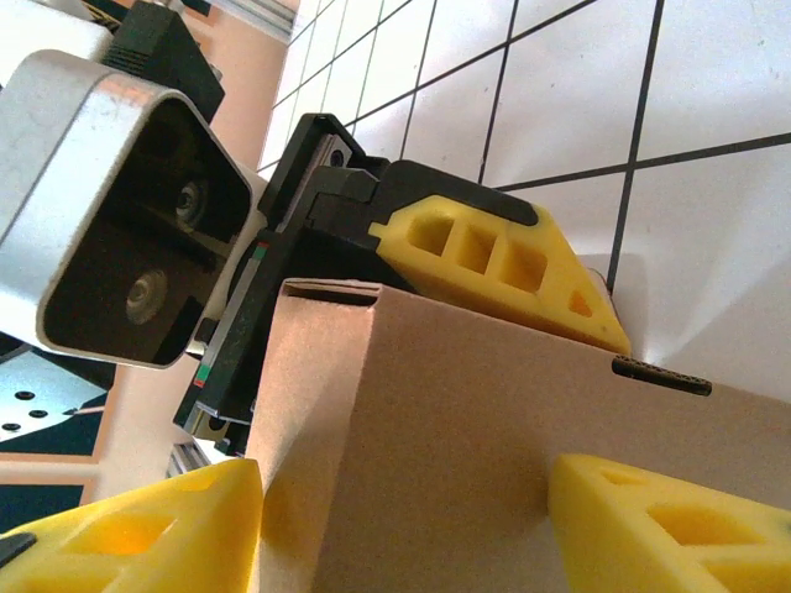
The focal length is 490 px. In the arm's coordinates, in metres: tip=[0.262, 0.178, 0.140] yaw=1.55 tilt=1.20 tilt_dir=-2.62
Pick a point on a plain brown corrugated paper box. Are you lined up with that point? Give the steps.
Plain brown corrugated paper box: at (413, 420)
Spot straight below the gripper: (716, 504)
Offset right in the image ≈ 0.018 m (measured parallel to the ground, though from here the point appears left of the landing spot)
Offset up in the image ≈ 0.007 m
Image right, in the arm's axes = (cos(yaw), sin(yaw)) = (cos(1.55), sin(1.55)) = (0.021, 1.000)
Image up, in the arm's axes = (-sin(yaw), cos(yaw)) = (-1.000, 0.021)
Move = offset right × image right + offset up × image up = 0.018 × (0.021, 1.000) + 0.007 × (-1.000, 0.021) = (-0.007, 0.018) m
New position = tip + move = (0.262, 0.178) + (-0.007, 0.018) = (0.255, 0.196) m
Length of the move = √((-0.007)² + 0.018²) = 0.019 m
Lined up (within 0.02 m)? 0.019 < 0.02, so yes
